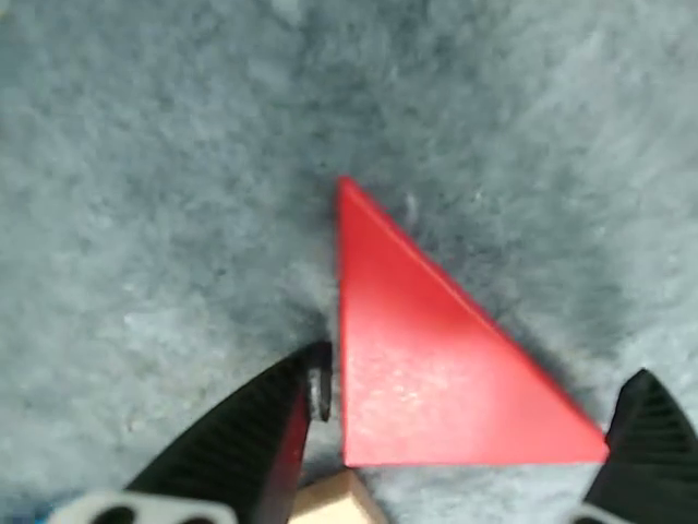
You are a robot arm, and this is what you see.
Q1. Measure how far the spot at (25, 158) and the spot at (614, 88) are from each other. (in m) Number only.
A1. 0.118

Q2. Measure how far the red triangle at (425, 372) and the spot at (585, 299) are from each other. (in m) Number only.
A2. 0.041

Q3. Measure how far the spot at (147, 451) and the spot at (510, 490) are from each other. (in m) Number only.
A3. 0.095

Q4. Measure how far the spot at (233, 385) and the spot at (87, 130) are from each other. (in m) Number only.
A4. 0.064

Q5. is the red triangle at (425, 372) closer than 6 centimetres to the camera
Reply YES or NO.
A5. NO

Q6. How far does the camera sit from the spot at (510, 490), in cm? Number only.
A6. 13.3

